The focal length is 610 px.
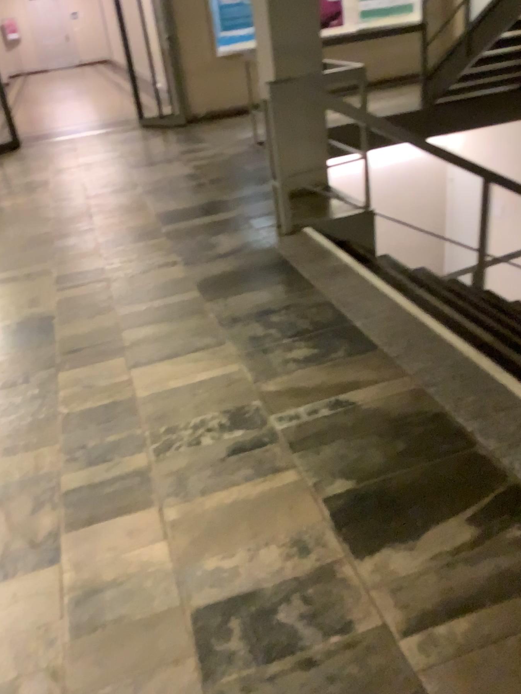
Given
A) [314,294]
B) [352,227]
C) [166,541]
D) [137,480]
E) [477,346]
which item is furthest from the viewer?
[352,227]

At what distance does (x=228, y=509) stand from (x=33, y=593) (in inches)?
23.2

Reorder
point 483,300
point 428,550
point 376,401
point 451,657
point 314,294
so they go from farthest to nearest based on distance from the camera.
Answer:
point 483,300, point 314,294, point 376,401, point 428,550, point 451,657

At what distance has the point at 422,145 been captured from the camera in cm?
425

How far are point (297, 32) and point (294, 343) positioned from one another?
2.62 meters

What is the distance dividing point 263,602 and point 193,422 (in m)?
0.85

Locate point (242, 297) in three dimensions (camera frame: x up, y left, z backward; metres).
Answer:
(0.26, 0.10, -3.22)

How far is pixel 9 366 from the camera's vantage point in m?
2.88

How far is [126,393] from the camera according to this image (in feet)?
8.27

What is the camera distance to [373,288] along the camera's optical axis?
311 centimetres

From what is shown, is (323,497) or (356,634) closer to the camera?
(356,634)

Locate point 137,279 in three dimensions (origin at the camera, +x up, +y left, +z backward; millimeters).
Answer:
(399, 726, -3592)

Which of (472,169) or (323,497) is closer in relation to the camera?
(323,497)

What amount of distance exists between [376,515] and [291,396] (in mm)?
695

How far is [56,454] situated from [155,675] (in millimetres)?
1012

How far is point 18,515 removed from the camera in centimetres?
197

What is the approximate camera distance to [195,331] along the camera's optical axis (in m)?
2.93

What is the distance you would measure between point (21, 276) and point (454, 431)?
2941 millimetres

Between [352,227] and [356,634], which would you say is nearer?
[356,634]

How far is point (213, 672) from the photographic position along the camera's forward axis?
55.8 inches

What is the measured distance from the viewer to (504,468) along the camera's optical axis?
6.20 feet

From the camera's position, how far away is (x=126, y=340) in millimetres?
2930

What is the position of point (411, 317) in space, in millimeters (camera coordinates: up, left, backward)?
(135, -687, -2776)
